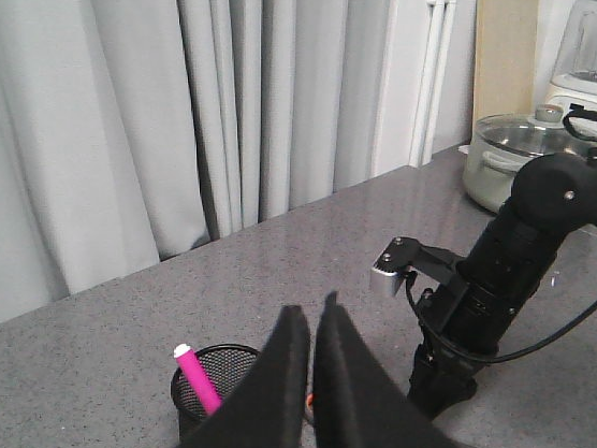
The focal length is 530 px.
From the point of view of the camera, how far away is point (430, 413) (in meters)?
0.46

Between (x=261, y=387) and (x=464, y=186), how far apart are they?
97.4 centimetres

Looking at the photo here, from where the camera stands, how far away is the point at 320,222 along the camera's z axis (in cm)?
89.9

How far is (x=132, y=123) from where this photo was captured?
27.20 inches

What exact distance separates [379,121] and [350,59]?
155mm

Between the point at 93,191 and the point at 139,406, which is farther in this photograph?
the point at 93,191

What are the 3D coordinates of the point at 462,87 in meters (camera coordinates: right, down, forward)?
(0.365, -0.304, 1.159)

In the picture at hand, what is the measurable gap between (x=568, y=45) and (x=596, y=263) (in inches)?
25.56

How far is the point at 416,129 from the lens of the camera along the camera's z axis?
43.20 inches

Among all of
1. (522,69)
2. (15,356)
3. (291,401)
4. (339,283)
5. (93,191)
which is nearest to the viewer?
(291,401)

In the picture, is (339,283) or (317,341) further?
(339,283)

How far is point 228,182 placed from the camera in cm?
82.8

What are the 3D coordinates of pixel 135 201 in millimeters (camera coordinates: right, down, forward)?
(-214, -30, 704)

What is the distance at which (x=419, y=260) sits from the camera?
445mm

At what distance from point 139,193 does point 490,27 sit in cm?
82.7

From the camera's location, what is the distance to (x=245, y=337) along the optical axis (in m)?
0.65

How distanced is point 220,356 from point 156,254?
31.9cm

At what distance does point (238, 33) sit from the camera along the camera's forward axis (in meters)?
0.74

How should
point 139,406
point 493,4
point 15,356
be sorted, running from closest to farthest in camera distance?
point 139,406 → point 15,356 → point 493,4

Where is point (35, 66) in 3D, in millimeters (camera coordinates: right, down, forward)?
(-274, -165, 558)

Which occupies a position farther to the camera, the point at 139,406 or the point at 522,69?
the point at 522,69

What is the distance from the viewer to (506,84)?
120.8 centimetres

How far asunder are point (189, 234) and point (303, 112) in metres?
0.28
